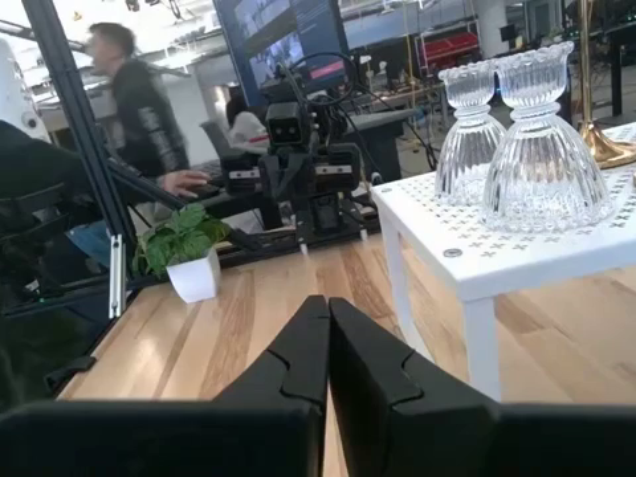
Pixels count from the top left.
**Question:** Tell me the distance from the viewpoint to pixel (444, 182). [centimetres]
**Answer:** 33.4 cm or so.

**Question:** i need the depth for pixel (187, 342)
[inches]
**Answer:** About 21.4 in.

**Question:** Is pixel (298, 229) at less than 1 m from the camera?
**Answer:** Yes

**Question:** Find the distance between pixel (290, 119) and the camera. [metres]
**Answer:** 0.563 m.

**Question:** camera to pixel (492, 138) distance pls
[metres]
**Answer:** 0.310 m, roughly.

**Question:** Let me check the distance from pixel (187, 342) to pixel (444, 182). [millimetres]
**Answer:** I get 380 mm.

